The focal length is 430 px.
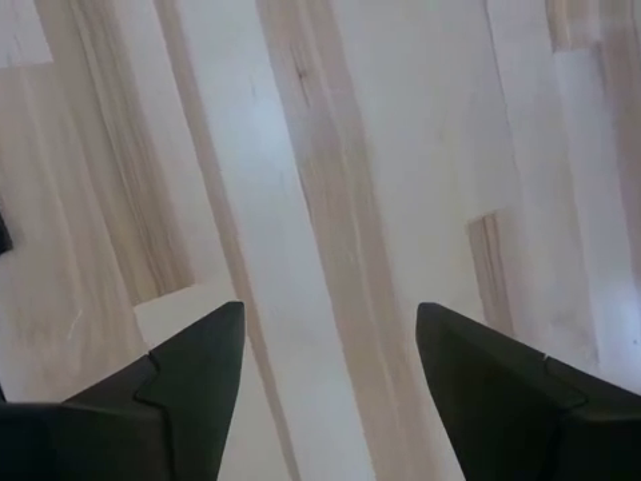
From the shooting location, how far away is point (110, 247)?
161mm

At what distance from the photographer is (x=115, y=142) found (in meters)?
0.161

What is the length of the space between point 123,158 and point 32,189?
0.110 feet

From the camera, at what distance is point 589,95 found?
277mm

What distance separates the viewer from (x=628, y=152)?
296 millimetres

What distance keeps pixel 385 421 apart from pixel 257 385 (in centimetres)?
7.3

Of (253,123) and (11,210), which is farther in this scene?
(253,123)

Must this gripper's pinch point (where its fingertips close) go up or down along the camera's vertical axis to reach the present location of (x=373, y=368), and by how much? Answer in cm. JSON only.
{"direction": "down", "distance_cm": 4.4}

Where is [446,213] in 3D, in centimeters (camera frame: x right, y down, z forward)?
(6.5, -1.4, 23.2)

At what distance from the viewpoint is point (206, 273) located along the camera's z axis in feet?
0.584

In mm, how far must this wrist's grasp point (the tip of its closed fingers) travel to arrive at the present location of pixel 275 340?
90

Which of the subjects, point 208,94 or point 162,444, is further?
point 208,94

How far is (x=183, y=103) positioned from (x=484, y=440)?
6.09 inches

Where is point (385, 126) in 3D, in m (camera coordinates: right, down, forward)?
(0.031, -0.055, 0.214)

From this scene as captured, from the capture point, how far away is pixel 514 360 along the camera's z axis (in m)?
0.076

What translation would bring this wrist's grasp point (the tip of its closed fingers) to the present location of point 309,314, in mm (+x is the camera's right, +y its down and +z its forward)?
(-8, 15, 90)

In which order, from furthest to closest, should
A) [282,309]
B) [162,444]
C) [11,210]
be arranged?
[282,309]
[11,210]
[162,444]

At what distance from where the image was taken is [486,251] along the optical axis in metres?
0.245

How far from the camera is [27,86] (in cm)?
14.7

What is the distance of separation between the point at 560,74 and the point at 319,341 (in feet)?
0.696

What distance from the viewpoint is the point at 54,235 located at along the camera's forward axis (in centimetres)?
15.3

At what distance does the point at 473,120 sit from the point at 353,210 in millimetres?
88

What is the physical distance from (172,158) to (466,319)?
5.03 inches

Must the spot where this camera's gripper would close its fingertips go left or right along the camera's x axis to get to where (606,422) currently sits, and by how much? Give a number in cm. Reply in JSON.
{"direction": "right", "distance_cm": 3.1}

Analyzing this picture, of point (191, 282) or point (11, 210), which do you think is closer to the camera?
point (11, 210)

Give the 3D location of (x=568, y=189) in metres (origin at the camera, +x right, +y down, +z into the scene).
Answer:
(0.149, -0.031, 0.272)

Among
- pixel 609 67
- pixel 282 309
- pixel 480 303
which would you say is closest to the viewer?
pixel 282 309
